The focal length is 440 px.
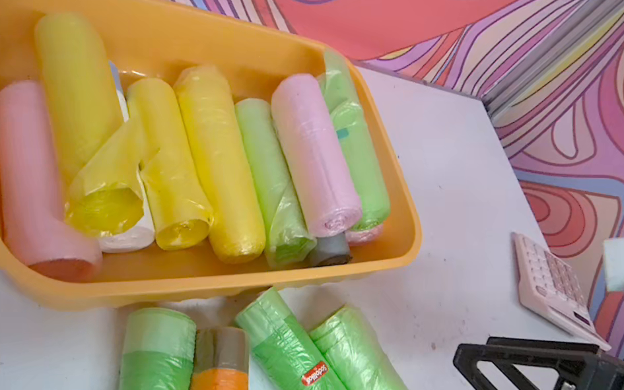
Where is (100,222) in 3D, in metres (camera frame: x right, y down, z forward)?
(-0.140, 0.018, 0.287)

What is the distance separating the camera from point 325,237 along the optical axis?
386 mm

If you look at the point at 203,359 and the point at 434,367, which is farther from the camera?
the point at 434,367

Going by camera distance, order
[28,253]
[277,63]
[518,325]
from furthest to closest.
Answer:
[518,325] → [277,63] → [28,253]

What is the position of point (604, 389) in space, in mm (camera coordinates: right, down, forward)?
(162, 102, 239)

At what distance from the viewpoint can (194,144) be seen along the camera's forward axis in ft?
1.241

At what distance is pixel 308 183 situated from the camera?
0.373 meters

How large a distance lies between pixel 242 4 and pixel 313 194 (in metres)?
0.314

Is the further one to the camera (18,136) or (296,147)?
(296,147)

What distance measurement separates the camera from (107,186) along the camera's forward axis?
10.34 inches

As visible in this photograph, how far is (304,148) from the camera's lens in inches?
15.02

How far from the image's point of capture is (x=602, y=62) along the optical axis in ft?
2.356

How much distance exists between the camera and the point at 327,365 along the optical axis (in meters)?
0.342

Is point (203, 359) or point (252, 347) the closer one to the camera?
point (203, 359)

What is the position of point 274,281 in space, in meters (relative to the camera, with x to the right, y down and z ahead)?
(-0.028, 0.059, 0.313)

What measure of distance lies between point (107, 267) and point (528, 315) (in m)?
0.510

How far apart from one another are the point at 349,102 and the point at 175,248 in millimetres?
204

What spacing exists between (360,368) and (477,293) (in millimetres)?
253

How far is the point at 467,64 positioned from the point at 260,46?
43.8 centimetres

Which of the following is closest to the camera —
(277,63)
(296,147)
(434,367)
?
(296,147)

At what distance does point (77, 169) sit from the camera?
0.266m

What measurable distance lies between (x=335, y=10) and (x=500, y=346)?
47.6cm

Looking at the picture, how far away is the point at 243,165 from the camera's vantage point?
1.246 ft
